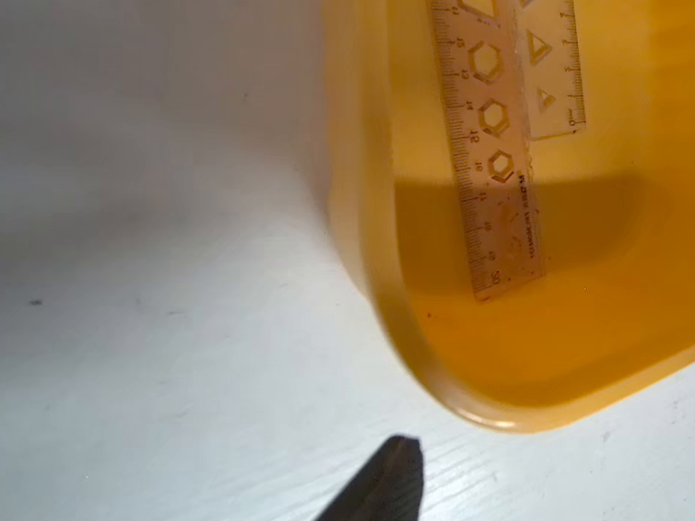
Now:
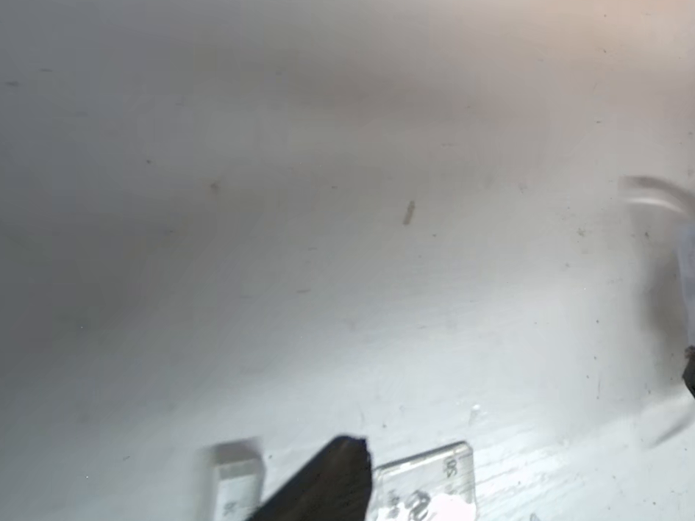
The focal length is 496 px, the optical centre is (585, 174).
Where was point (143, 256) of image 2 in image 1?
out of view
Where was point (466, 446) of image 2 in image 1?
out of view
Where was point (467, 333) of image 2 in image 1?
out of view
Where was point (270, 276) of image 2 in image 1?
out of view
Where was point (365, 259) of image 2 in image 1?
out of view
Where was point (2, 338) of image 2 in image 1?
out of view
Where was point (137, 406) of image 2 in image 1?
out of view
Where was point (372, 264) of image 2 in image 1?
out of view
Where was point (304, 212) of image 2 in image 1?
out of view
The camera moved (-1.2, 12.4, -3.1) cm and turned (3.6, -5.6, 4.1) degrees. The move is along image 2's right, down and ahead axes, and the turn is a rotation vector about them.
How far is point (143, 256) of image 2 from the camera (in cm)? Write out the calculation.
Same point in image 1: out of view, so can't triangulate
Depth by eye ≈ 12.2 cm
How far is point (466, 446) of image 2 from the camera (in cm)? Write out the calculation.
Same point in image 1: out of view, so can't triangulate
Depth by eye ≈ 16.6 cm
